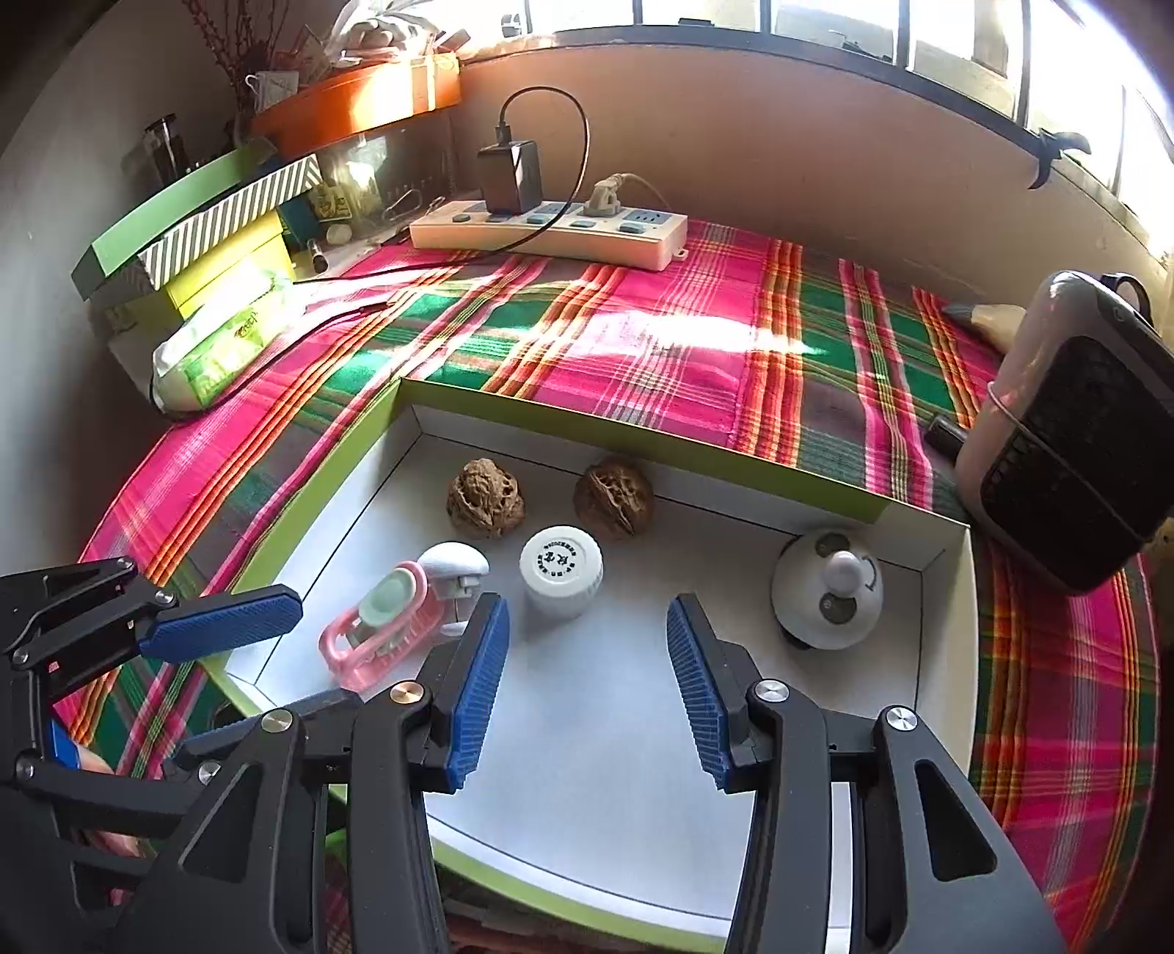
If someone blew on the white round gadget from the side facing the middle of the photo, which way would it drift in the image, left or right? right
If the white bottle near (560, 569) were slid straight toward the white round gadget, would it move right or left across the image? right
